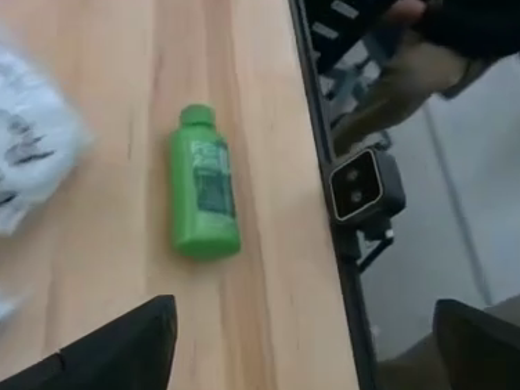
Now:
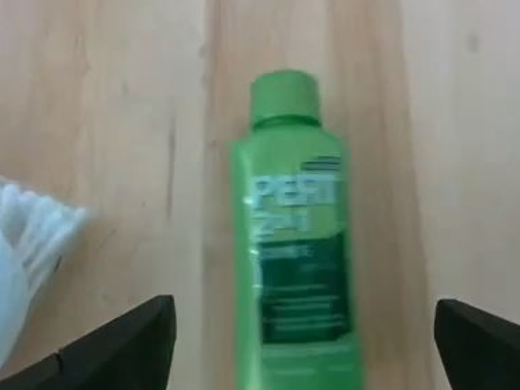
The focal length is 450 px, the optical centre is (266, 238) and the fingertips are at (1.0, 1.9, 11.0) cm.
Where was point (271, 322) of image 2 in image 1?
[202, 202]
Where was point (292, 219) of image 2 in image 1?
[211, 161]
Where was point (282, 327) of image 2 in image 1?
[208, 204]
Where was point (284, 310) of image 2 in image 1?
[208, 197]
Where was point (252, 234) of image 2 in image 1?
[192, 163]
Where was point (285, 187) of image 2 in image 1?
[207, 148]
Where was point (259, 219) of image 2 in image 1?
[196, 157]
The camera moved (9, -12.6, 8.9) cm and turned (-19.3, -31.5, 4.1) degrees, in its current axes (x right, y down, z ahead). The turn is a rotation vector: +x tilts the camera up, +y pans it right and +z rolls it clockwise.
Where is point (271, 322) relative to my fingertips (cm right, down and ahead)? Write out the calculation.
In image 1: (202, 202)
Lens distortion: small
Without the rotation = (202, 202) rotated by (19.3, 31.5, -4.1) degrees = (460, 20)
Disparity in y = 20 - 322 = -302 px
Pixels from centre = 20 - 238 = -218 px
Depth = (focal length × move down - pixels from centre × move ahead) / disparity = (450 × (-12.6) - (-218) × 8.9) / (-302) = (-5670 - (-1940.2)) / (-302) = -3729.8 / (-302) = 12.4 cm
Right of the camera = (x - centre x) × depth / focal length = (271 - 266) × 12.4 / 450 = 0.1 cm
Down from the camera = (y - centre y) × depth / focal length = (322 - 238) × 12.4 / 450 = 2.3 cm
Offset = (right, down, depth) - fingertips = (0.1, 2.3, 12.4) - (1.0, 1.9, 11.0) = (-0.9, 0.4, 1.4) cm
Would closing now pinch that exact spot? maybe
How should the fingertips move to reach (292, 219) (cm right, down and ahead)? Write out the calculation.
In image 1: (211, 161)
Lens distortion: small
Without the rotation = (211, 161) rotated by (19.3, 31.5, -4.1) degrees = (471, -37)
Disparity in y = -37 - 219 = -256 px
Pixels from centre = -37 - 238 = -275 px
Depth = (focal length × move down - pixels from centre × move ahead) / disparity = (450 × (-12.6) - (-275) × 8.9) / (-256) = (-5670 - (-2447.5)) / (-256) = -3222.5 / (-256) = 12.6 cm
Right of the camera = (x - centre x) × depth / focal length = (292 - 266) × 12.6 / 450 = 0.7 cm
Down from the camera = (y - centre y) × depth / focal length = (219 - 238) × 12.6 / 450 = -0.5 cm
Offset = (right, down, depth) - fingertips = (0.7, -0.5, 12.6) - (1.0, 1.9, 11.0) = (-0.3, -2.4, 1.6) cm
Would closing now pinch that exact spot? no
